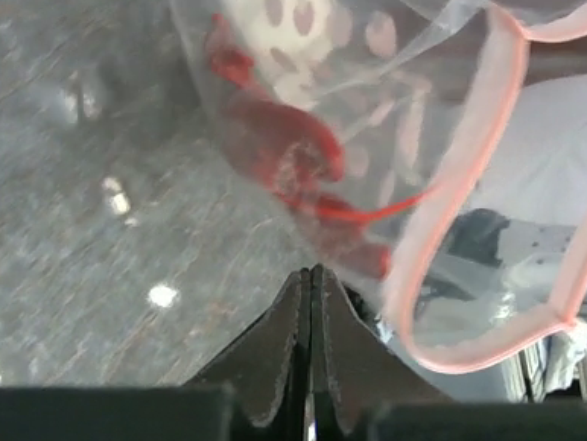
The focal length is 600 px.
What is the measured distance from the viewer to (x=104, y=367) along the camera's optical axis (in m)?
0.41

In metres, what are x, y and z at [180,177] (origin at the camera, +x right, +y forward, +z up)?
(-0.088, 0.469, 0.034)

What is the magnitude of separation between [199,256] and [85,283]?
103 mm

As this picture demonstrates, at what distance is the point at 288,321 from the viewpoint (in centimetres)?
10.5

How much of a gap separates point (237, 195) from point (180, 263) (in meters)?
0.09

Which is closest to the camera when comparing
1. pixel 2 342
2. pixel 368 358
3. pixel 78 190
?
pixel 368 358

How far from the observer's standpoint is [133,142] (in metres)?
0.43

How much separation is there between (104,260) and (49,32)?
15.4 centimetres

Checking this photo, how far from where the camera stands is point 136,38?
43.7cm

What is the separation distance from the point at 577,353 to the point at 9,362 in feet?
4.00

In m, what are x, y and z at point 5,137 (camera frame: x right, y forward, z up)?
(-0.173, 0.363, 0.050)

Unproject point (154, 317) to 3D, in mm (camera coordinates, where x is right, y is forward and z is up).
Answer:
(-103, 447, -71)

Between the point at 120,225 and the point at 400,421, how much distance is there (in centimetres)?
41.3

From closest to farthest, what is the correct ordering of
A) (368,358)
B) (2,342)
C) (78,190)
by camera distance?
(368,358)
(2,342)
(78,190)

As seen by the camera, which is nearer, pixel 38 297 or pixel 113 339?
pixel 38 297

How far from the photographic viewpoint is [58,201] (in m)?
0.39

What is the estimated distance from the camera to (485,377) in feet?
3.16

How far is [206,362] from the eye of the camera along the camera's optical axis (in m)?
0.49

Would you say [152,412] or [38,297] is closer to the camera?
[152,412]

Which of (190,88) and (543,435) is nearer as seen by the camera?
(543,435)

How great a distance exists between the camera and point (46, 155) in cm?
38.3

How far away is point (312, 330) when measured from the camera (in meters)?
0.10

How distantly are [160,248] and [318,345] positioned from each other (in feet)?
1.22
